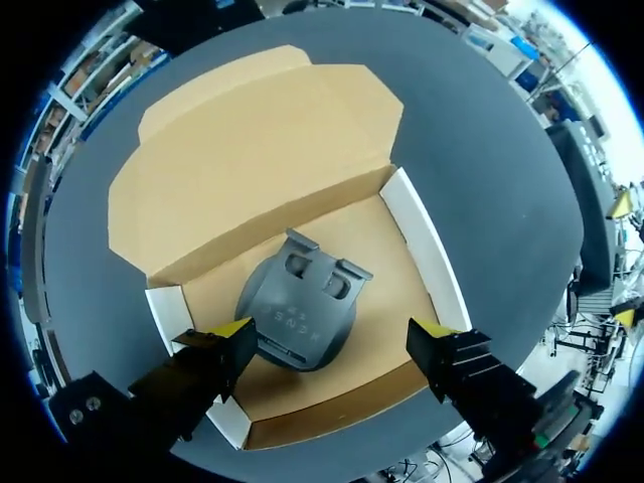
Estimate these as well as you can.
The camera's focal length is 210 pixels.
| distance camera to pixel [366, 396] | 5.1 inches |
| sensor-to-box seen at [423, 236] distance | 5.7 inches |
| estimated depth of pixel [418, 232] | 5.8 inches |
